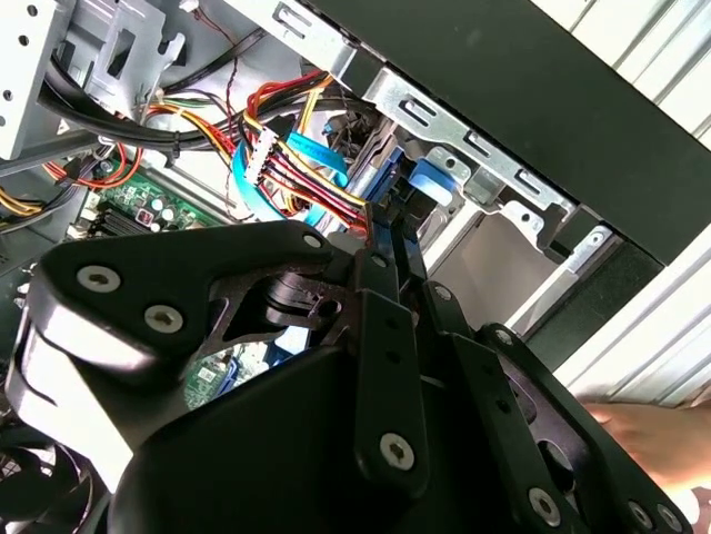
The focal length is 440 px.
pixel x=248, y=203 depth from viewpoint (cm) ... 16.4
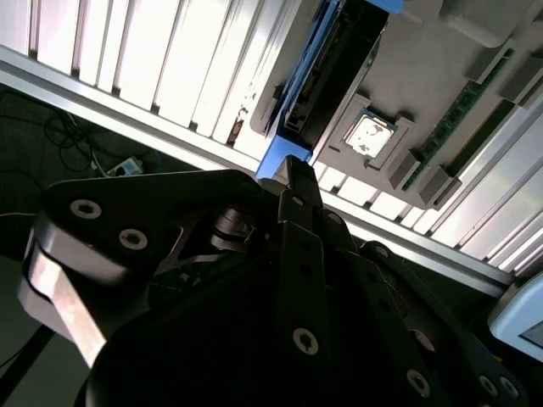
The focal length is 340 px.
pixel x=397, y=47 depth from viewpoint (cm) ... 27.3
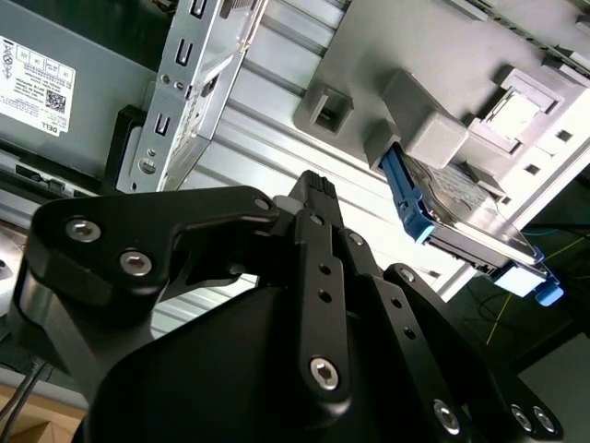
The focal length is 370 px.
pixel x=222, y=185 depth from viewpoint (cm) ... 39.8
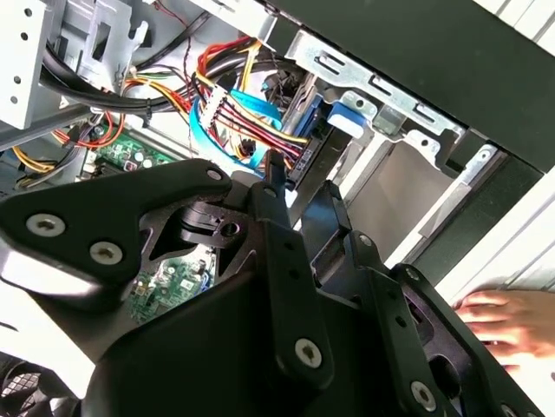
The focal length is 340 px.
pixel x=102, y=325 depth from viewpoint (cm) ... 6.6
